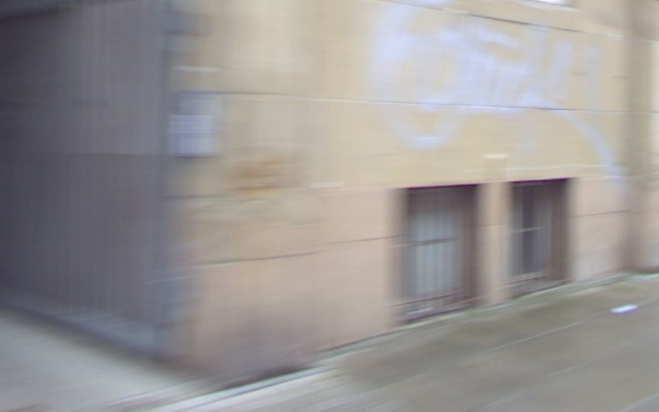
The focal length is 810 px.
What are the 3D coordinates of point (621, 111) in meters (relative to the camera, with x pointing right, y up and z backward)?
(2.54, 0.79, -7.08)

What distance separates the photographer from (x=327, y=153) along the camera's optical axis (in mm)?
4842

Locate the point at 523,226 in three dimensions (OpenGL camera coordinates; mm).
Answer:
(1555, -148, -6640)

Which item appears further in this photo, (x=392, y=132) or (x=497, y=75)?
(x=497, y=75)

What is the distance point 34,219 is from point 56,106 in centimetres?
72

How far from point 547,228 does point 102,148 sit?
383 centimetres

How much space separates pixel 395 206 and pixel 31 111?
8.96ft

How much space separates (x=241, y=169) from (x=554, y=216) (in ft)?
11.0

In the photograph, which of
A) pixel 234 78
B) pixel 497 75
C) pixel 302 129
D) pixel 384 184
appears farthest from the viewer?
pixel 497 75

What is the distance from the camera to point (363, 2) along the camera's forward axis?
16.2 ft

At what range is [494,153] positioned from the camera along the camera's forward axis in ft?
19.2

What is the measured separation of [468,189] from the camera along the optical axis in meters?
6.04

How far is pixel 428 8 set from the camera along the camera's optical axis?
17.5 feet

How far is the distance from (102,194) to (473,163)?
2.55 meters

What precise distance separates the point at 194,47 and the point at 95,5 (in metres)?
0.86

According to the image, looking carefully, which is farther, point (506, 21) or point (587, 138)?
point (587, 138)

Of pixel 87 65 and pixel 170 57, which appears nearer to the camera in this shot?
pixel 170 57

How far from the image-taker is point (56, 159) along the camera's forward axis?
5.04m

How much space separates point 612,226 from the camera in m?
7.04

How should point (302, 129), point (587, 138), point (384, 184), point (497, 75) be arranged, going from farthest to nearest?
point (587, 138) > point (497, 75) > point (384, 184) > point (302, 129)

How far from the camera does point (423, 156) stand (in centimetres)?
539

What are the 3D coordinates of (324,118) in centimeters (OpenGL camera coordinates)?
(-3, 50, -480)

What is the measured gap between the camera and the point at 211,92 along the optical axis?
415 cm
